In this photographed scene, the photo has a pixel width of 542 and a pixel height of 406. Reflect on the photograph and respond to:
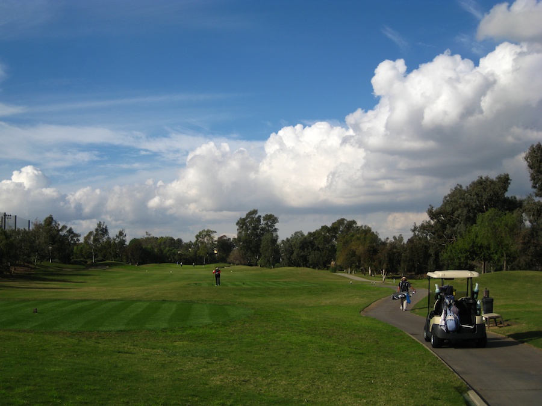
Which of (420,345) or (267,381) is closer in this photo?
(267,381)

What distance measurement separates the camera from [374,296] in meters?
43.0

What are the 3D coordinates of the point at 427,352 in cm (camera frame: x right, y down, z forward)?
(539, 513, 1720)

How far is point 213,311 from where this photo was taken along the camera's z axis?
89.8ft

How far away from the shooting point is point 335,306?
36719 mm

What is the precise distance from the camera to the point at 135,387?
10781 mm

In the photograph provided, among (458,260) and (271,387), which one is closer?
(271,387)

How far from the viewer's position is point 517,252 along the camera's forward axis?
2753 inches

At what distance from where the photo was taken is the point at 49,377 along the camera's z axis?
1048 centimetres

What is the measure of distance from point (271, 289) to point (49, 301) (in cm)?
2313

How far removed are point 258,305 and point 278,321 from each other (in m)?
8.07

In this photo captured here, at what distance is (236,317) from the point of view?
2516 cm

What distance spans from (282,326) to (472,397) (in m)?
12.2

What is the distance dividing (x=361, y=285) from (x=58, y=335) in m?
42.6

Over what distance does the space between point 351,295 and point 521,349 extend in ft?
90.9

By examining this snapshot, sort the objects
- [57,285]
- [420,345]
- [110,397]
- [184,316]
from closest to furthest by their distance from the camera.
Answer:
1. [110,397]
2. [420,345]
3. [184,316]
4. [57,285]

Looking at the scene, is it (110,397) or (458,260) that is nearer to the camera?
(110,397)

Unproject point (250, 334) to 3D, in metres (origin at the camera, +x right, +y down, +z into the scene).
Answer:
(-0.86, 5.43, 20.64)

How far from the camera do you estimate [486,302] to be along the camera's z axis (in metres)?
24.3

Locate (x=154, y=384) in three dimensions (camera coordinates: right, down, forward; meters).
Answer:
(-2.64, 4.11, 11.34)

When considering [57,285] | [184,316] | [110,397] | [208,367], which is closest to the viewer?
[110,397]

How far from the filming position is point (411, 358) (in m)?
16.3

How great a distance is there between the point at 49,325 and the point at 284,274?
2293 inches
